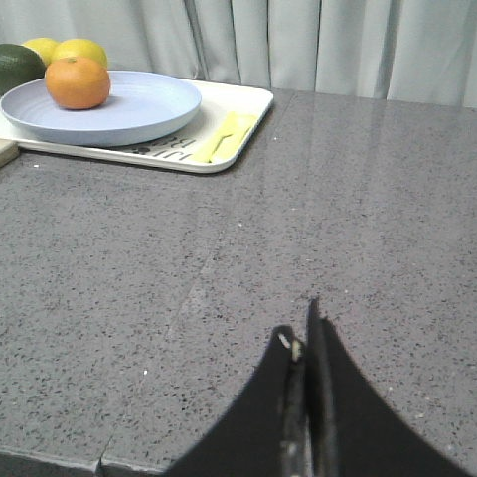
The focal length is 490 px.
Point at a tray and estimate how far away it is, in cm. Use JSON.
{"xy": [206, 146], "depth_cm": 55.8}
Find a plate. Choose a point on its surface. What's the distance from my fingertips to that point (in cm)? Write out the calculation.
Where the fingertips would meet: at (307, 361), depth ≈ 11.7 cm
Plate: at (146, 106), depth ≈ 66.9 cm
Forward = object depth − fingertip depth = 66.9 − 11.7 = 55.2 cm
Right of the fingertips ≈ -20.5 cm
Down from the fingertips ≈ -19.6 cm
Total distance = √(forward² + right² + down²) = √(55.2² + (-20.5)² + (-19.6)²) = 62.1 cm
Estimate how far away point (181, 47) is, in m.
0.779
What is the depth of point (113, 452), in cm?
25.3
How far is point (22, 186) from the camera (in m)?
0.467
